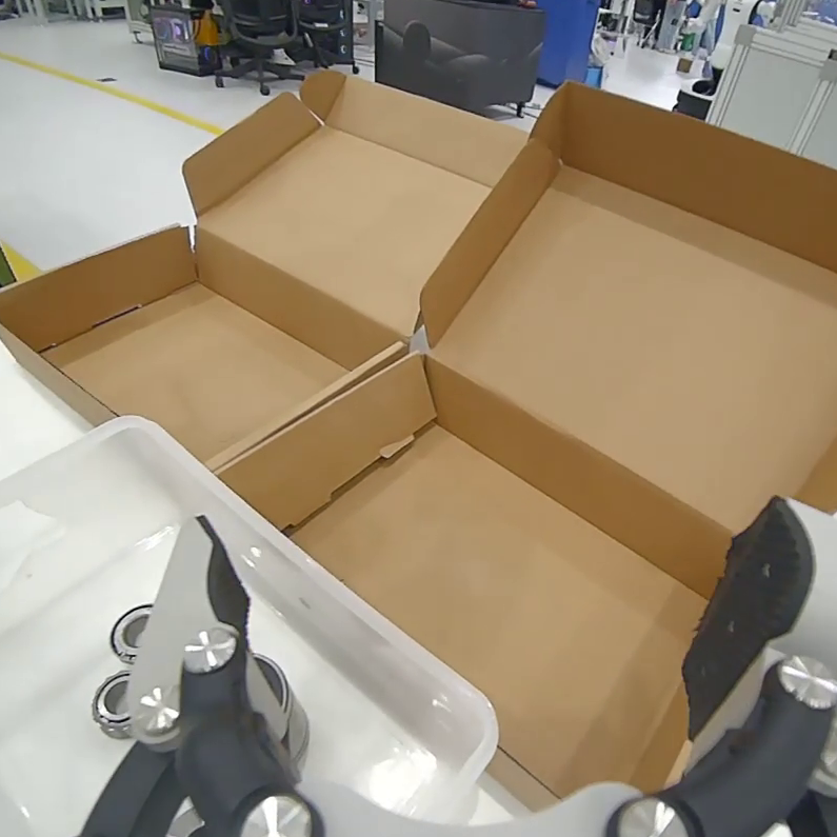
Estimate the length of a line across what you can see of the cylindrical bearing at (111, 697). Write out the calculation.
Real size ~ 3.4 cm
Endpoints: (111, 676), (111, 736)
Apparent size = 736 - 676 = 60 px
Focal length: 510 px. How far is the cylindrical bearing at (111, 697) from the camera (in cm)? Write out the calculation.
Depth = focal length * real size / apparent size = 510 * 3.4 / 60 = 28.9 cm
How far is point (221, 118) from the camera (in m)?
2.558
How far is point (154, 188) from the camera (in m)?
1.948
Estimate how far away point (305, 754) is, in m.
0.290
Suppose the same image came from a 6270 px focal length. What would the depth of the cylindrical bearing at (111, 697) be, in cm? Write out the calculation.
Depth = focal length * real size / apparent size = 6270 * 3.4 / 60 = 355.3 cm
